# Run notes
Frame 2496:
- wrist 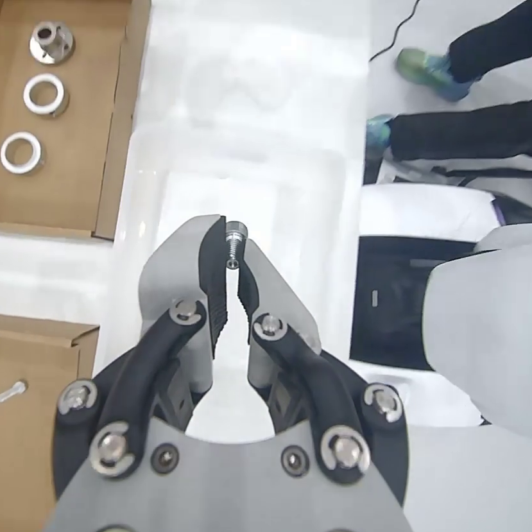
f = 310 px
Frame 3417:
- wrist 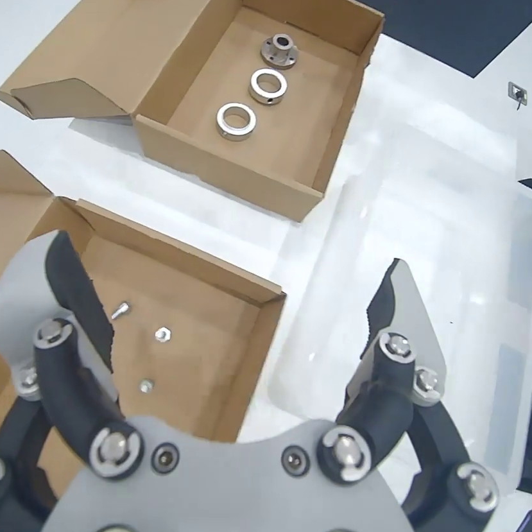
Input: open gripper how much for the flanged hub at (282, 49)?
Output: Approximately 46 mm.
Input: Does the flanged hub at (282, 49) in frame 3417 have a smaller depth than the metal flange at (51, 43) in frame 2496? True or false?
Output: False.
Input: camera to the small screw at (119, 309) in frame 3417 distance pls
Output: Approximately 313 mm.
